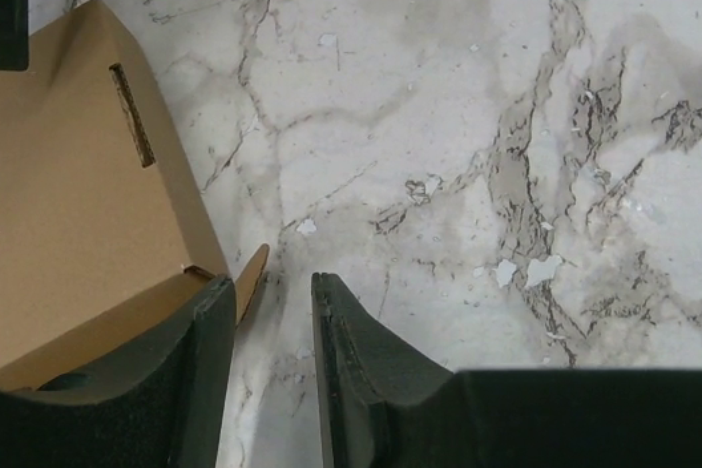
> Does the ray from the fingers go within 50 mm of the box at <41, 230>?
No.
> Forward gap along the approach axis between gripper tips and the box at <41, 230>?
Approximately 29 mm.
